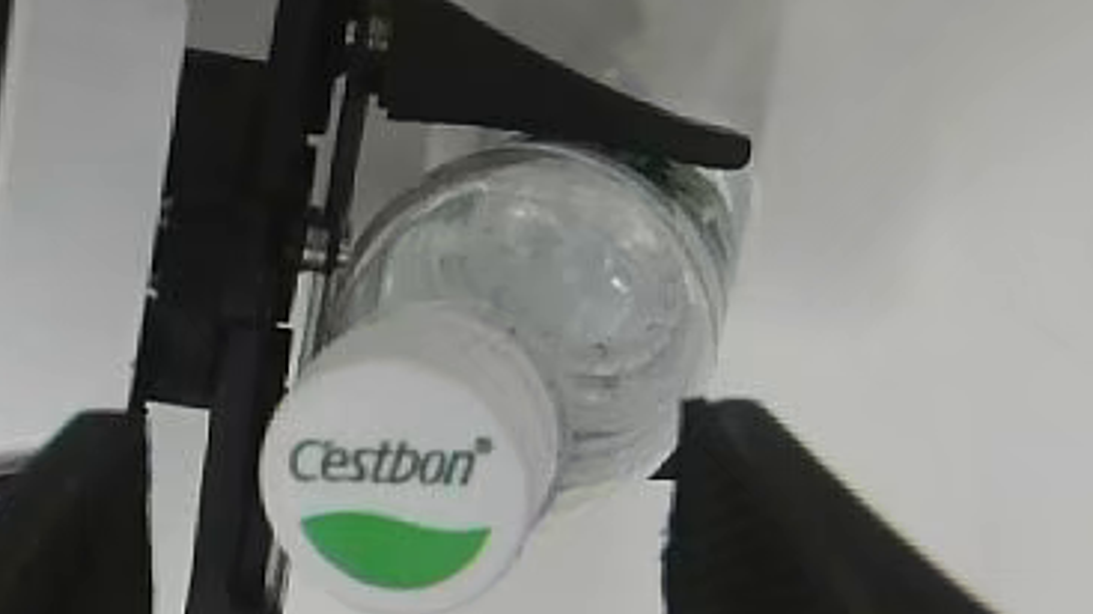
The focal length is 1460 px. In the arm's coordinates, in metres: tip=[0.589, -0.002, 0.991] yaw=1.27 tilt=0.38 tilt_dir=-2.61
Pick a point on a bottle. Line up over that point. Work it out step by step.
Bottle: pixel (555, 275)
Spot straight below the gripper: (535, 343)
Offset right in the picture: about -0.008 m
Offset up in the picture: about -0.005 m (as if seen from straight overhead; perspective puts the point's pixel above the landing spot)
Picture right, in the arm's axes = (cos(yaw), sin(yaw)) = (cos(1.27), sin(1.27)) = (0.296, 0.955)
Picture up, in the arm's axes = (-sin(yaw), cos(yaw)) = (-0.955, 0.296)
Move = offset right * picture right + offset up * picture up = -0.008 * (0.296, 0.955) + (-0.005) * (-0.955, 0.296) = (0.002, -0.009) m
New position = tip + move = (0.589, -0.002) + (0.002, -0.009) = (0.591, -0.011) m
Distance to move = sqrt(0.002^2 + (-0.009)^2) = 0.009 m
Lined up to begin with (within 0.02 m)? 0.009 < 0.02, so yes
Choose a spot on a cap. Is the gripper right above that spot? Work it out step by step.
Cap: pixel (397, 499)
Spot straight below the gripper: (535, 343)
Offset right in the picture: about -0.014 m
Offset up in the picture: about -0.016 m
Picture right, in the arm's axes = (cos(yaw), sin(yaw)) = (cos(1.27), sin(1.27)) = (0.296, 0.955)
Picture up, in the arm's axes = (-sin(yaw), cos(yaw)) = (-0.955, 0.296)
Move = offset right * picture right + offset up * picture up = -0.014 * (0.296, 0.955) + (-0.016) * (-0.955, 0.296) = (0.011, -0.018) m
New position = tip + move = (0.589, -0.002) + (0.011, -0.018) = (0.600, -0.020) m
Distance to move = sqrt(0.011^2 + (-0.018)^2) = 0.021 m
Lined up (within 0.02 m)? 0.021 >= 0.02, so no
